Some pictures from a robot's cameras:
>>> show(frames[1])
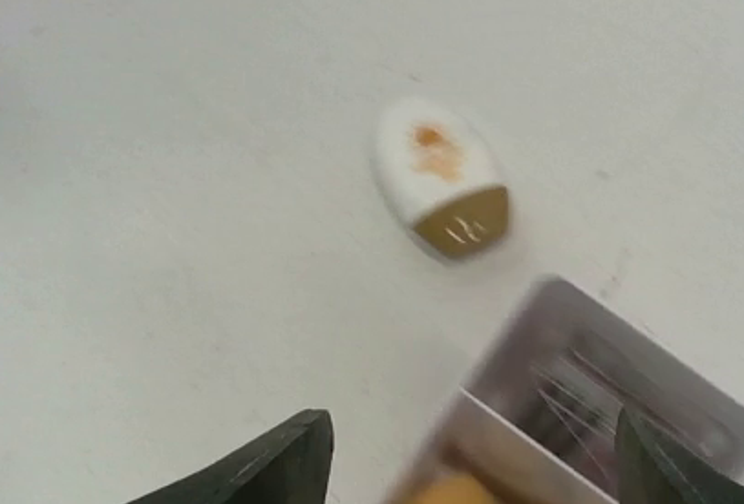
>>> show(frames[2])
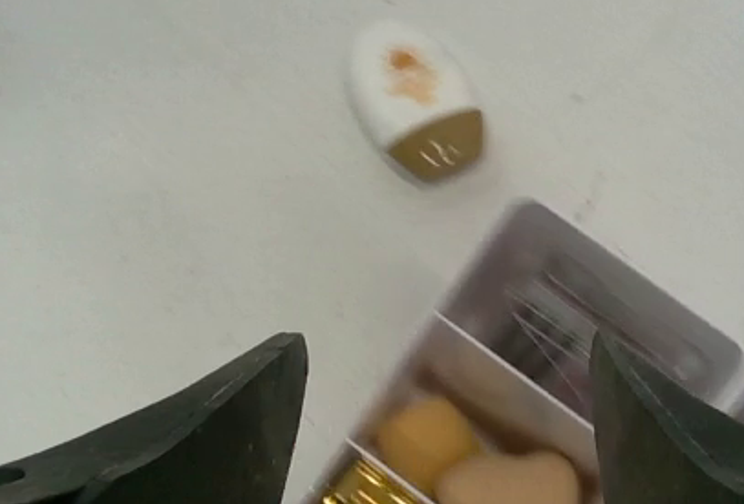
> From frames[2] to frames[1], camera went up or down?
up
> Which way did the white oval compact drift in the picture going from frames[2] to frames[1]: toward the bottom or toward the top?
toward the bottom
